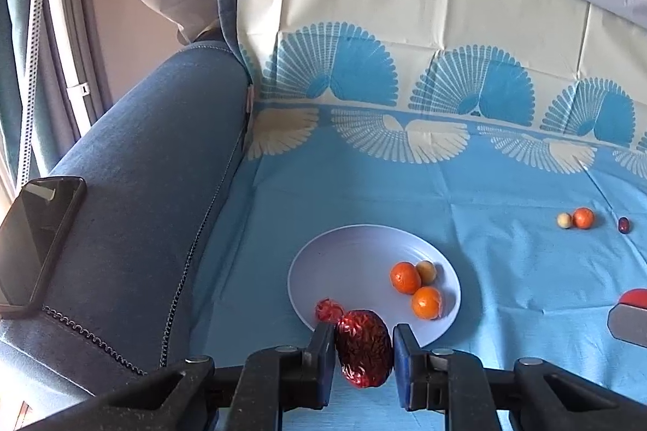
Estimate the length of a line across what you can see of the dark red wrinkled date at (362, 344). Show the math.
Real size ≈ 2.7 cm
Opposite edges: (358, 310), (369, 387)
Apparent size = sqrt((369 - 358)^2 + (387 - 310)^2) = 78 px
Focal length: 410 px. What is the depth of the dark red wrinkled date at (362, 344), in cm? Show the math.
Depth = focal length * real size / apparent size = 410 * 2.7 / 78 = 14.2 cm
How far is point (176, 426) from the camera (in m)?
0.065
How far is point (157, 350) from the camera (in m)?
0.315
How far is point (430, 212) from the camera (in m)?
0.598
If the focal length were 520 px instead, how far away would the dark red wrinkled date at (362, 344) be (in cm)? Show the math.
Depth = focal length * real size / apparent size = 520 * 2.7 / 78 = 18.0 cm
